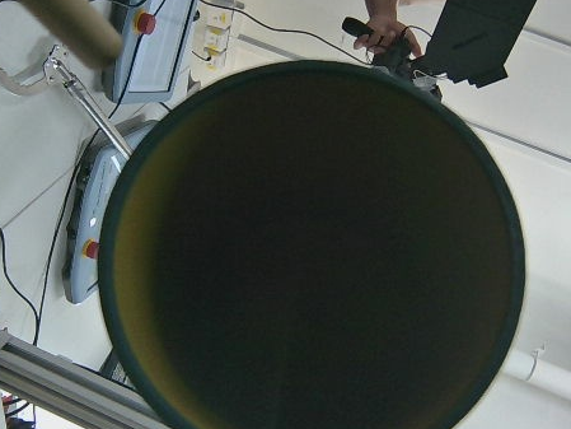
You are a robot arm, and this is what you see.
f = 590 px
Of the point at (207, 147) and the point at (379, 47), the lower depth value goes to the point at (207, 147).
